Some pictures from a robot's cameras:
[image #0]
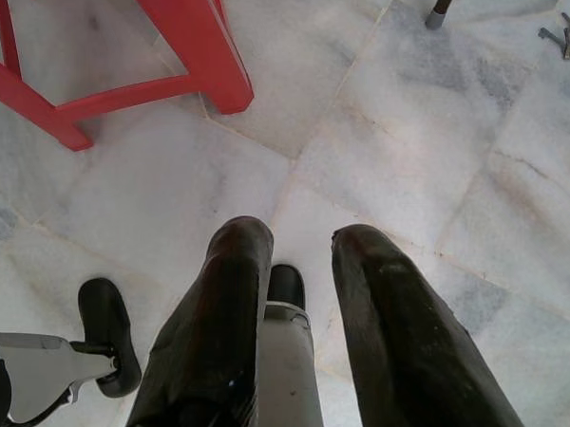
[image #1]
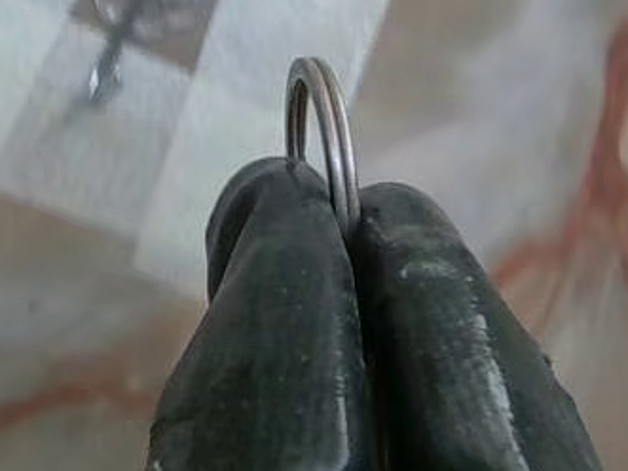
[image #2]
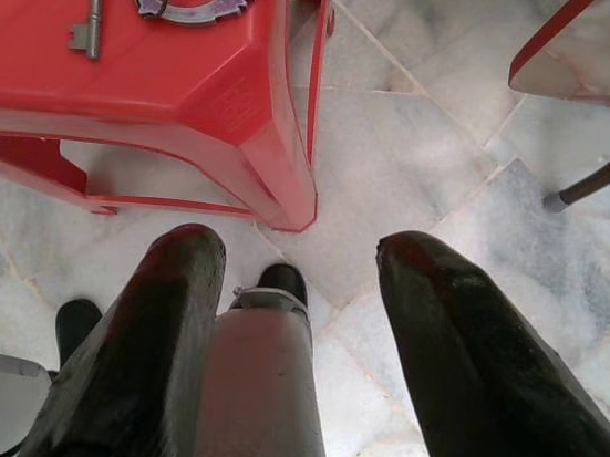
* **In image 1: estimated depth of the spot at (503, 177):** 190 mm.
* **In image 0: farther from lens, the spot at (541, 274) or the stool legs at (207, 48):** The spot at (541, 274).
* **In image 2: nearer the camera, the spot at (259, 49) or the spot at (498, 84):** The spot at (259, 49).
